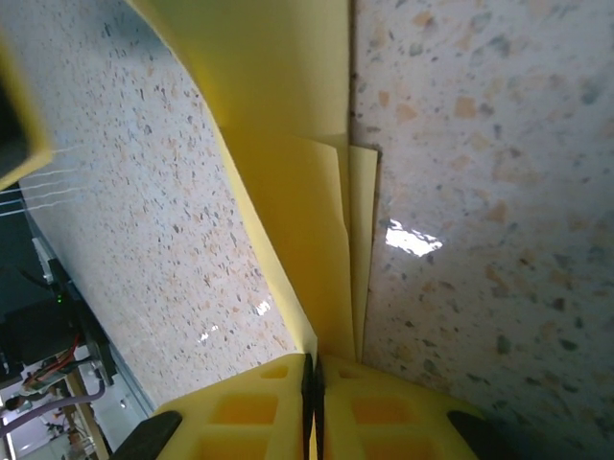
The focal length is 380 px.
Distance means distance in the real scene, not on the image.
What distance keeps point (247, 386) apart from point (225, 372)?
0.083 meters

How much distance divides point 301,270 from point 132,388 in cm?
33.2

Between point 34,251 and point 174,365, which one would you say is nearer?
point 174,365

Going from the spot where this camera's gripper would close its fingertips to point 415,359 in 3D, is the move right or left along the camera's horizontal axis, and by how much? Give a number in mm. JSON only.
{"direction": "right", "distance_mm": 19}

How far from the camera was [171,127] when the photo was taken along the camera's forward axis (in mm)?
118

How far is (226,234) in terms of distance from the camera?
0.368ft

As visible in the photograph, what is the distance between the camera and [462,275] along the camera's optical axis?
58mm

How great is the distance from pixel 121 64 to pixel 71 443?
8.152 ft

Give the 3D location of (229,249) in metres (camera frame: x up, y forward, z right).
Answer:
(-0.005, 0.114, -0.024)

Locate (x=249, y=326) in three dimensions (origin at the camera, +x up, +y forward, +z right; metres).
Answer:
(-0.029, 0.119, -0.019)

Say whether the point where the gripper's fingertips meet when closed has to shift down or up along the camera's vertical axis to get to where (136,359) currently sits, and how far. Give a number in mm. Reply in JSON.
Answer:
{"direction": "down", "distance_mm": 61}

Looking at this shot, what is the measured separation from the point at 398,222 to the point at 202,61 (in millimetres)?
57

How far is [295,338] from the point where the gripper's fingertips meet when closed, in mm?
9

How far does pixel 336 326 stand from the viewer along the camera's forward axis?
0.082 metres

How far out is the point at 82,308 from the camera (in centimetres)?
40.4

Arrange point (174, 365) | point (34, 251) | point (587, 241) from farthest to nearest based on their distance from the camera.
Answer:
point (34, 251) > point (174, 365) > point (587, 241)

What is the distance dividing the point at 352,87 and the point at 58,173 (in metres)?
0.310

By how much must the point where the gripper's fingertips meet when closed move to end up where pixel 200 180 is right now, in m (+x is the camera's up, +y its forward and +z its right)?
(0.051, 0.021, -0.034)

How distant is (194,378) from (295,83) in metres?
0.161

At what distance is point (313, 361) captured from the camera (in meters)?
0.084

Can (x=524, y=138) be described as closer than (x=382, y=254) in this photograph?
Yes

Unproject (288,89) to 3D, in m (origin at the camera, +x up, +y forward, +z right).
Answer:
(0.027, 0.071, -0.004)

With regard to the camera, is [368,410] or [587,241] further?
[368,410]

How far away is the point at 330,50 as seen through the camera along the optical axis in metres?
0.062

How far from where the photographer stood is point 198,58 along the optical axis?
0.083 m

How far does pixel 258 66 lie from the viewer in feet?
0.244

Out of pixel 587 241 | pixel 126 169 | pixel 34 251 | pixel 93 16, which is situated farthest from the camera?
pixel 34 251
